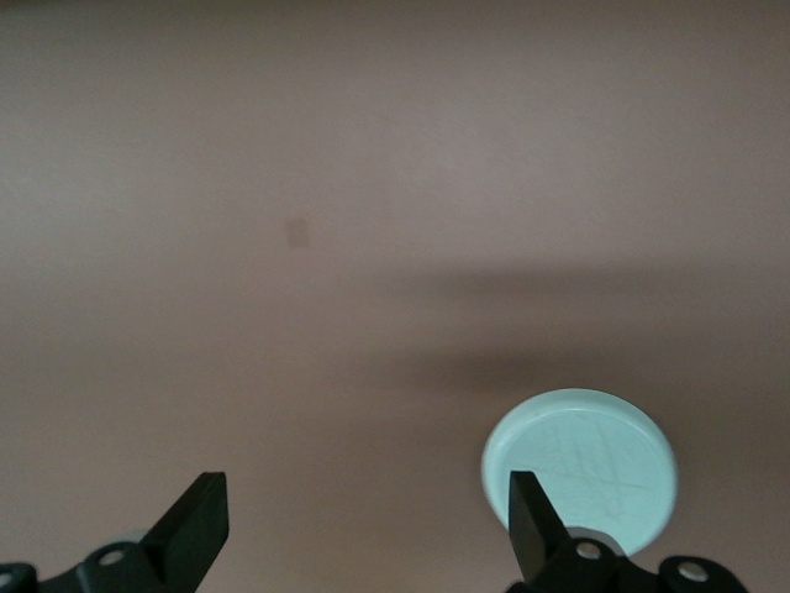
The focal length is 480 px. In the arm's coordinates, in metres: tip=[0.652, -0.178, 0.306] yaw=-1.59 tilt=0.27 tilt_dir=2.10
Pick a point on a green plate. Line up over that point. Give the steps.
Green plate: pixel (582, 476)
Spot straight below the gripper: (461, 295)
Gap right in the picture: about 0.120 m
Gap up in the picture: about -0.173 m
Picture right, in the arm's axes = (cos(yaw), sin(yaw)) = (cos(-1.59), sin(-1.59)) = (-0.019, -1.000)
Picture up, in the arm's axes = (-sin(yaw), cos(yaw)) = (1.000, -0.019)
Move = gap right * picture right + gap up * picture up = 0.120 * (-0.019, -1.000) + (-0.173) * (1.000, -0.019) = (-0.175, -0.117) m
Goal = tip + move = (0.652, -0.178) + (-0.175, -0.117) = (0.477, -0.295) m
Length of the move = sqrt((-0.175)^2 + (-0.117)^2) = 0.211 m
Lined up before the move (within 0.02 m)? 0.211 >= 0.02, so no
